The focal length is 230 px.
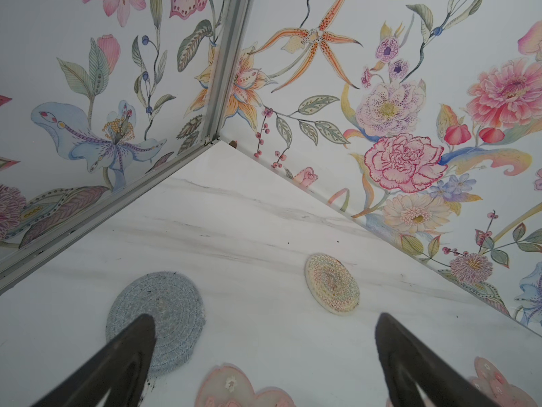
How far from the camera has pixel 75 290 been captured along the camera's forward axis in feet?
0.840

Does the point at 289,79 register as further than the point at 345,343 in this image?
Yes

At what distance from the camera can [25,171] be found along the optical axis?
0.263 m

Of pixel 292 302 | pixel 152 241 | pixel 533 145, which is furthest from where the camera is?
pixel 533 145

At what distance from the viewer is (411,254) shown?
1.996 feet

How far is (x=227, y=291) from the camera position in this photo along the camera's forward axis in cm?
32.7

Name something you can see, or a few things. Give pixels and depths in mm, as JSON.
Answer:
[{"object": "grey knitted coaster", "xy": [169, 306], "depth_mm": 282}]

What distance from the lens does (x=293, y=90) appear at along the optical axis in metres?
0.513

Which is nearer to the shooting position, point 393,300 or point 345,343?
point 345,343

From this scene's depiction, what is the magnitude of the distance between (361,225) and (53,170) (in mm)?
625

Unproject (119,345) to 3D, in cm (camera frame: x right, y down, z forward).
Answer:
(-5.0, 4.3, 7.4)

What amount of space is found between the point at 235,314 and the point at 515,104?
573mm

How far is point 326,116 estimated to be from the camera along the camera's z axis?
0.518 meters

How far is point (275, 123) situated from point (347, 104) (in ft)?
0.552

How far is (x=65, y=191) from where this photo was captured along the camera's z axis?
323 mm

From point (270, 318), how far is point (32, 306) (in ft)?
0.879

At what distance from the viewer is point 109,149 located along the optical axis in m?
0.358

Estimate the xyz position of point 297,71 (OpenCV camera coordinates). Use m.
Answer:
(0.058, -0.267, 0.490)
